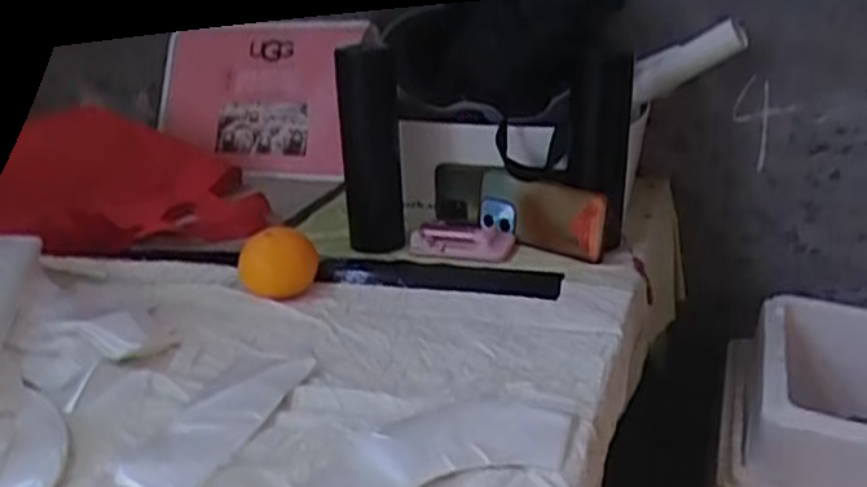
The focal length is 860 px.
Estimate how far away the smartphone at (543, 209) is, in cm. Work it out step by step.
Edge pixels: (481, 200), (603, 230)
True size across the line of sight: about 13.6 cm
Apparent size = sqrt((603 - 481)^2 + (230 - 200)^2) = 126 px
Distance = focal length * true size / apparent size = 860 * 13.6 / 126 = 92.8 cm
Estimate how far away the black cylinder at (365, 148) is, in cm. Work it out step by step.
Edge pixels: (363, 43), (378, 253)
True size across the line of sight: about 22.6 cm
Apparent size = sqrt((378 - 363)^2 + (253 - 43)^2) = 211 px
Distance = focal length * true size / apparent size = 860 * 22.6 / 211 = 92.1 cm
